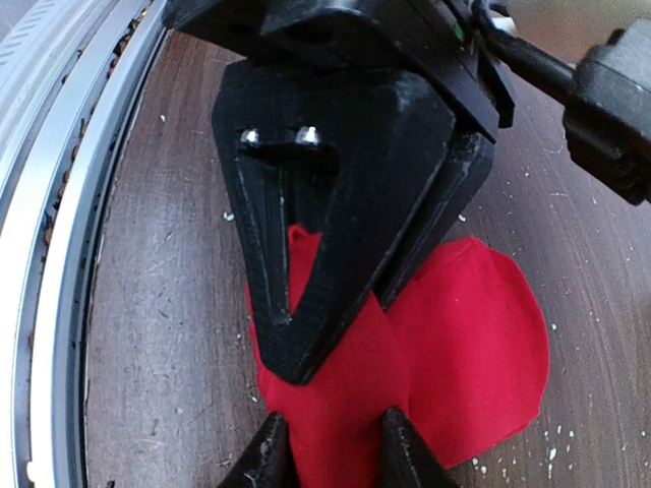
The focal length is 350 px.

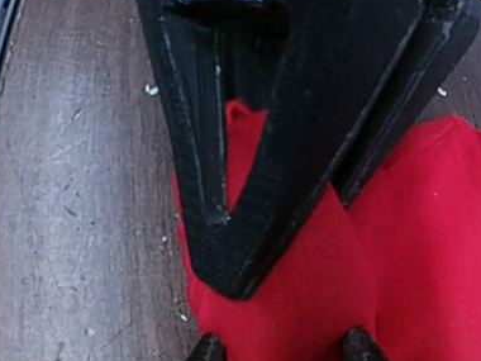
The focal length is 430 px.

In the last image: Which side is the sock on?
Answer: right
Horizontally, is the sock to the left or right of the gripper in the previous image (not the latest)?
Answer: right
